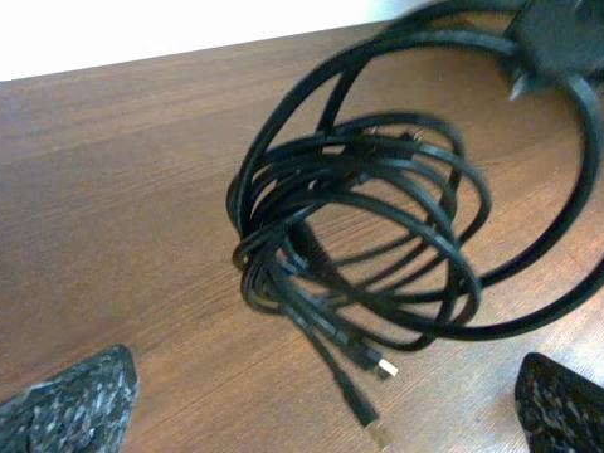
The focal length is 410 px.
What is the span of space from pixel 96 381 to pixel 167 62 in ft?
2.122

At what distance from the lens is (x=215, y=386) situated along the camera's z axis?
37.0 centimetres

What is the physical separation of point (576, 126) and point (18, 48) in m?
0.938

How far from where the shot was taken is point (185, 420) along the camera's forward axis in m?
0.350

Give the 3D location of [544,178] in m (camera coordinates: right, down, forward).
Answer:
(0.405, -0.081, 0.650)

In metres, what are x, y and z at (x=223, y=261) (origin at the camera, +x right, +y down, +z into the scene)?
(-0.084, 0.037, 0.449)

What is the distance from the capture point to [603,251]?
0.572m

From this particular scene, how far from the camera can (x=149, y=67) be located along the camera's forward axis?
0.626m

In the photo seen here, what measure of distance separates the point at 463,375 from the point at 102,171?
46.4cm

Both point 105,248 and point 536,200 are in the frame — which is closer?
point 105,248

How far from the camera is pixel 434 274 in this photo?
0.490 metres

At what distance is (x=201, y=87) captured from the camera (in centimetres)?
62.1

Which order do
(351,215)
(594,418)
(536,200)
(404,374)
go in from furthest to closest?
(536,200) → (351,215) → (404,374) → (594,418)

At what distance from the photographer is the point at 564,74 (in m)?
0.100

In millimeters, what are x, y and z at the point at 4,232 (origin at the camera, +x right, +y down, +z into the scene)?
(-293, 6, 425)

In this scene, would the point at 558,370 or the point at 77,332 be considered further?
the point at 77,332

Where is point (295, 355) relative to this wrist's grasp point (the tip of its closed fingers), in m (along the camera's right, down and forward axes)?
(-0.013, 0.092, 0.305)

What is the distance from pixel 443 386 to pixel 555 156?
0.514 metres

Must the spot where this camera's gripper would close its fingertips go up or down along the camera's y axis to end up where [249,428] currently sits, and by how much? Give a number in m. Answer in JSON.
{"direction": "down", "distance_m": 0.140}

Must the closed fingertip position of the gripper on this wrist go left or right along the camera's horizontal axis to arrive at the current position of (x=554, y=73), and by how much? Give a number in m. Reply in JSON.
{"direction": "right", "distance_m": 0.058}

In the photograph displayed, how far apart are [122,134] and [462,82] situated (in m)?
0.624

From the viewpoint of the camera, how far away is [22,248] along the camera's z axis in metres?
0.418

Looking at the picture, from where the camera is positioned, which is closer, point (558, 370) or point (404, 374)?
point (558, 370)

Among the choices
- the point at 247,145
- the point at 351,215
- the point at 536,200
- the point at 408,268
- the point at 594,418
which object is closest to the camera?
the point at 594,418

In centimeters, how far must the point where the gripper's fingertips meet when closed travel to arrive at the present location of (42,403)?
5.5

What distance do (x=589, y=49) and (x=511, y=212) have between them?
543 mm

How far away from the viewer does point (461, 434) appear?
0.378m
